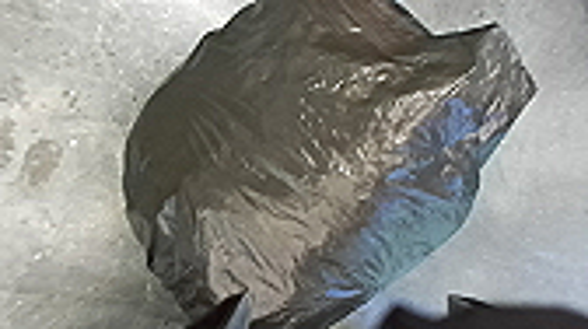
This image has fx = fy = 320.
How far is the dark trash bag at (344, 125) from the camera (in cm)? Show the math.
Physical size ≈ 26.4 cm
Edges: (153, 264), (479, 29)
Apparent size = sqrt((479 - 153)^2 + (264 - 29)^2) = 402 px
Depth = focal length * physical size / apparent size = 320 * 26.4 / 402 = 21.0 cm
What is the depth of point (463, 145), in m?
0.208
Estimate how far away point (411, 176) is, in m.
0.205
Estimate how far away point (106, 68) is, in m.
0.312
